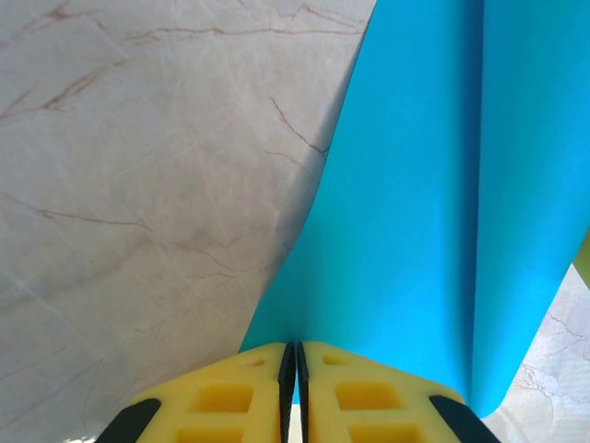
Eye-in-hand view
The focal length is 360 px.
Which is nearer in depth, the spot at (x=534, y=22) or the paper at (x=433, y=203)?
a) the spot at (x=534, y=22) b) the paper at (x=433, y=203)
a
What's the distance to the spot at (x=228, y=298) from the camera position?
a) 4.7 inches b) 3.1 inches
b
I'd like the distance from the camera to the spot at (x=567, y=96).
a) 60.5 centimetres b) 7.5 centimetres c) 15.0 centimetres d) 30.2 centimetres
b
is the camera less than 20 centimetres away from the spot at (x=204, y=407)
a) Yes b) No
a
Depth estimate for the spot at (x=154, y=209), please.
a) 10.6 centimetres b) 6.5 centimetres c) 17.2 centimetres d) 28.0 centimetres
b
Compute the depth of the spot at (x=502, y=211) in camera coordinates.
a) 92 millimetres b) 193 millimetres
a
